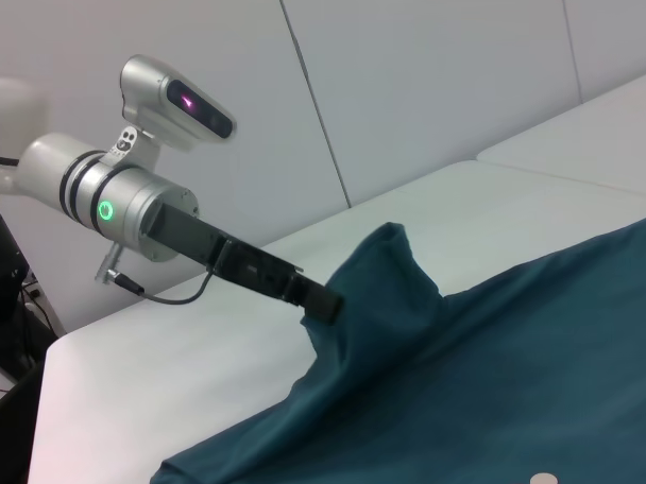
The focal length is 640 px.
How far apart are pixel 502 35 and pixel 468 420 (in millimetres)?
636

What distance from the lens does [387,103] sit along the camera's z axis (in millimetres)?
849

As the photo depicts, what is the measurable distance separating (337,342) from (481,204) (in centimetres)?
34.1

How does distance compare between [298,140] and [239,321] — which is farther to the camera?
[298,140]

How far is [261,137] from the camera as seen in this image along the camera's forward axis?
81.4 centimetres

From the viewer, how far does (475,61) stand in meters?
0.868

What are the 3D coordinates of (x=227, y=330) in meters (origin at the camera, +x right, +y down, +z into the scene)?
(-0.095, 0.089, 0.645)

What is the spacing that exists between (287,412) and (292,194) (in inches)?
17.56

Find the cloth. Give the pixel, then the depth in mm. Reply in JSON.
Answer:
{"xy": [495, 390], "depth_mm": 402}

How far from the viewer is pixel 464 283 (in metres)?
0.552

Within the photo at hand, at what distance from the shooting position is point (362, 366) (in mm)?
443

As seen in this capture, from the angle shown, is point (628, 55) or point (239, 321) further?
point (628, 55)

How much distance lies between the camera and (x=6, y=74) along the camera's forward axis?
0.704m

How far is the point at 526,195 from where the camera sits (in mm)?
688

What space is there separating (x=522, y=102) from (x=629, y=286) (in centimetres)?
50.4

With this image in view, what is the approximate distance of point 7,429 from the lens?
2.749 ft

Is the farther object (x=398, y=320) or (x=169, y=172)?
(x=169, y=172)

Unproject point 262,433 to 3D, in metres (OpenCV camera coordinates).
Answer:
(-0.040, 0.129, 0.436)
